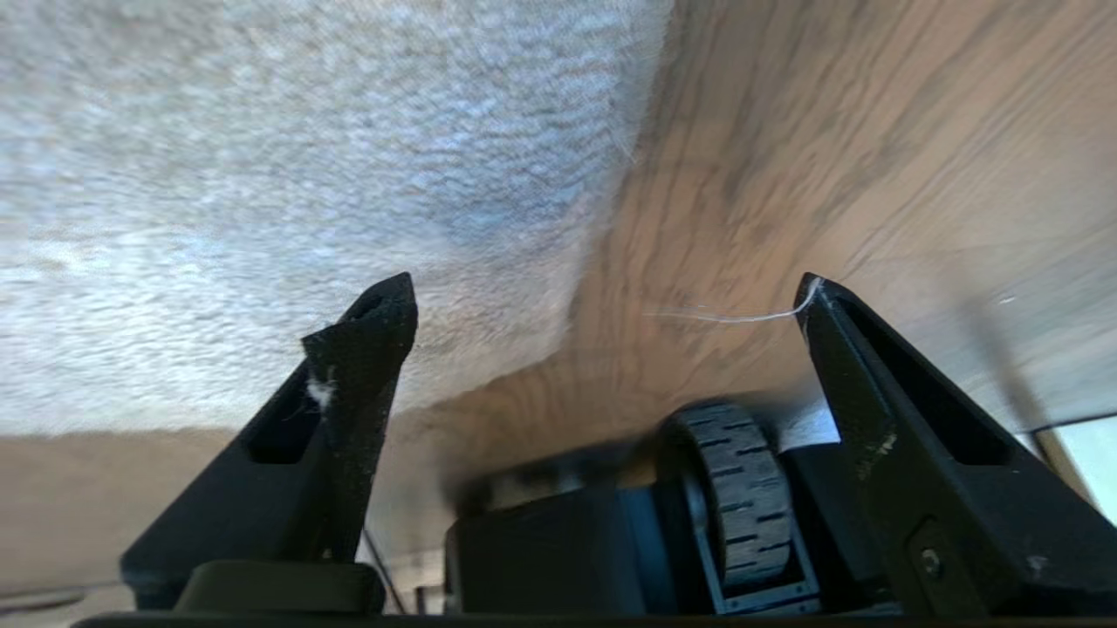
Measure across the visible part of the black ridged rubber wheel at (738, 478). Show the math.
Physical size ≈ 13.2 cm
Opposite edges: (717, 403), (768, 578)
Size in pixels = √((768 − 717)² + (578 − 403)²) = 182 px
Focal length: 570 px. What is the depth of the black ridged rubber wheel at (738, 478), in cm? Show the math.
Distance from the camera = focal length × physical size ÷ size in pixels = 570 × 13.2 ÷ 182 = 41.3 cm
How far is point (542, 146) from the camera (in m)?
0.17
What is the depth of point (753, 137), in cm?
19.2
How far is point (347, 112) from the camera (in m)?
0.14
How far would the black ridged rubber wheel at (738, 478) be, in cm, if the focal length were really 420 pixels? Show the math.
Distance from the camera = focal length × physical size ÷ size in pixels = 420 × 13.2 ÷ 182 = 30.5 cm
